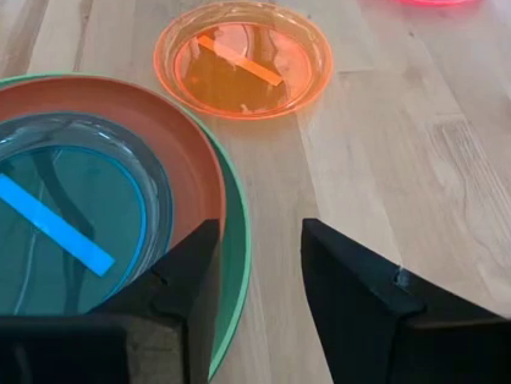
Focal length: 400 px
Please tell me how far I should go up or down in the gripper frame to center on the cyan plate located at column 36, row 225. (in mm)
Move 58mm down.
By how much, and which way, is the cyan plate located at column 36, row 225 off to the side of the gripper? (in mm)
About 119mm left.
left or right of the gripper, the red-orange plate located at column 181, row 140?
Left!
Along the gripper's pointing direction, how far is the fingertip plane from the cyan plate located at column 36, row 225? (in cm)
10.8cm forward.
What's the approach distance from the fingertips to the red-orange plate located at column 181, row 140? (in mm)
About 143mm.
